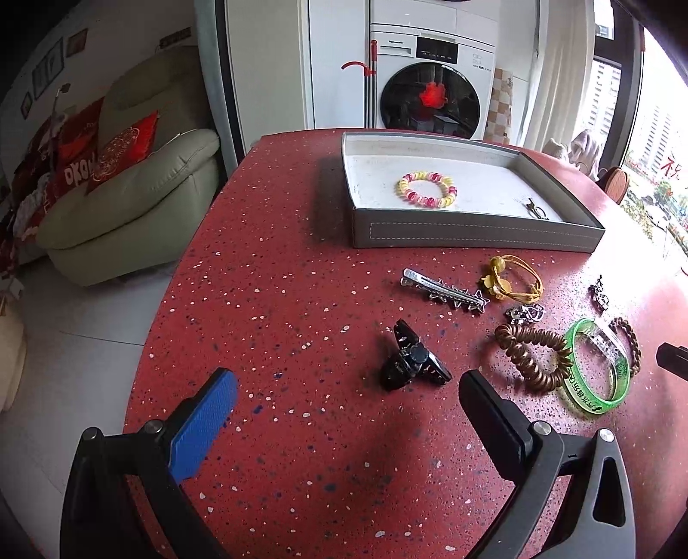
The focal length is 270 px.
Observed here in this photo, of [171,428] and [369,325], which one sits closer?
[171,428]

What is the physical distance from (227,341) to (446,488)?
0.510ft

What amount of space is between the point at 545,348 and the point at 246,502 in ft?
0.681

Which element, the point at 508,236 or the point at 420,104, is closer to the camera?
the point at 508,236

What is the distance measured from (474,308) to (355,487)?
13.5 centimetres

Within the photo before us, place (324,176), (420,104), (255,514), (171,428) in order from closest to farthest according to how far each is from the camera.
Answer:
(171,428) → (255,514) → (324,176) → (420,104)

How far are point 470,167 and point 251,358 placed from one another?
1.209ft

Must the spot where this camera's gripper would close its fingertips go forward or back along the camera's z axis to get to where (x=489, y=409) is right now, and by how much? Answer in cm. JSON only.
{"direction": "back", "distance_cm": 5.3}

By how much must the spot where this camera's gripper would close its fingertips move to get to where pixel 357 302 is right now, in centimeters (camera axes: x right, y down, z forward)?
(0.7, -2.9, 4.5)

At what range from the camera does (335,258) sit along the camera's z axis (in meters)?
0.203

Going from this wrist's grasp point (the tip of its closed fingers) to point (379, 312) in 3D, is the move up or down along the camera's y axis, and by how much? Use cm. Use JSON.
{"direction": "up", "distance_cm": 2.3}

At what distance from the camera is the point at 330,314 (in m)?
0.170

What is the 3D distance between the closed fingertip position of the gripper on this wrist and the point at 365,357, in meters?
0.022

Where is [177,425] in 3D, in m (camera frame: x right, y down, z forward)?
(-0.055, 0.042, 0.065)

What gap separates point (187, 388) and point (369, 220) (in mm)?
170

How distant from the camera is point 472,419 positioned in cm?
9.0

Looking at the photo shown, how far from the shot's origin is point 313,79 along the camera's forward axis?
3.002 feet

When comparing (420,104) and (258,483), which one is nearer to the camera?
(258,483)

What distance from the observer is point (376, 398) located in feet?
0.438

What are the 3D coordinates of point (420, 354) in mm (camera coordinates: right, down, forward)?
(37, 31, 130)

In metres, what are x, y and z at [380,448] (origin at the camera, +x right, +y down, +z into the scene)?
(0.017, 0.077, 0.116)

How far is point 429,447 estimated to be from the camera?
0.374ft

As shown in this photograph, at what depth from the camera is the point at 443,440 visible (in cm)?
11.6

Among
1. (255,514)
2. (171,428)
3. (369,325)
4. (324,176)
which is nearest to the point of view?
(171,428)

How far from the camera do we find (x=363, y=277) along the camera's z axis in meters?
0.189

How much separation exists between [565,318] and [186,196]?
95.3 cm

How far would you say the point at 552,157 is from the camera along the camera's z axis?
43.6 centimetres
